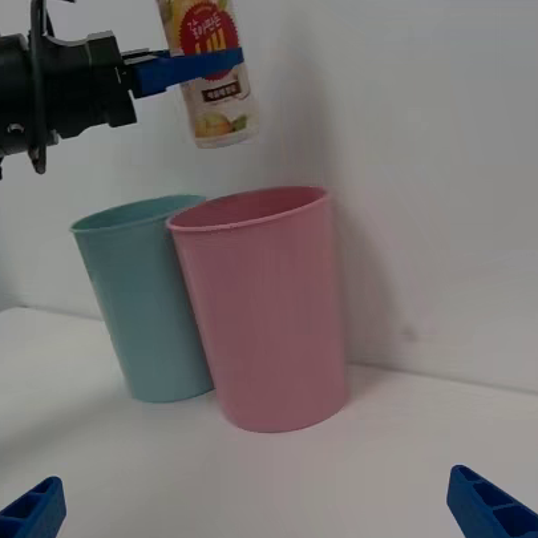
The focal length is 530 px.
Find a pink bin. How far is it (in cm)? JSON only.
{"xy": [265, 291], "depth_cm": 46.4}
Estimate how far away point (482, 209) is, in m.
0.475
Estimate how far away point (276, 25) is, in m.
0.515
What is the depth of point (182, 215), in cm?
54.6
